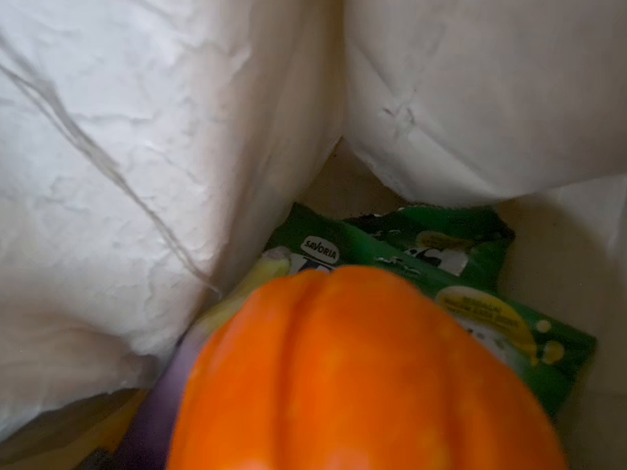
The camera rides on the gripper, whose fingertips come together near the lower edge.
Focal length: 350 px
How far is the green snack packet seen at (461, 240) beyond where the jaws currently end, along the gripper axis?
7.5 centimeters
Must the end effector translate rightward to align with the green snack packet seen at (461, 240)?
Yes
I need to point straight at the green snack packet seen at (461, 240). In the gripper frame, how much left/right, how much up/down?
Right by 7.9 centimeters; up by 3.2 centimeters
